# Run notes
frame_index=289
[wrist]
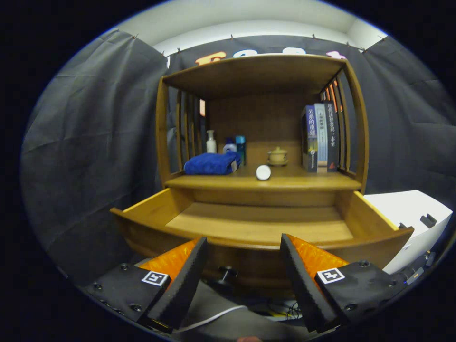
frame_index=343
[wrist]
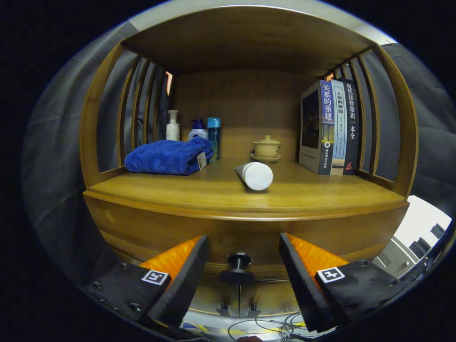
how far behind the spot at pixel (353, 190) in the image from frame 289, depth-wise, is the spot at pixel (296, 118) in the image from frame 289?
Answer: 23.0 cm
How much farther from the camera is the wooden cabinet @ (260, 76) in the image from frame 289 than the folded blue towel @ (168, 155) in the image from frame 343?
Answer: 9.0 cm
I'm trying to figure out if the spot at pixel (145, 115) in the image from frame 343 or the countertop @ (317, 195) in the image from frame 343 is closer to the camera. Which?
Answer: The countertop @ (317, 195) in the image from frame 343
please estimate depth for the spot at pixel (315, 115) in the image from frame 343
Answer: 30.3 cm
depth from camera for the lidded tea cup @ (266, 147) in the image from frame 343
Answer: 39.1 cm
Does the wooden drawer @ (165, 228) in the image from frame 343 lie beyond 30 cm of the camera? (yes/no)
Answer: No
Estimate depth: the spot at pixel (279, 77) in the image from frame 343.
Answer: 42.4 cm
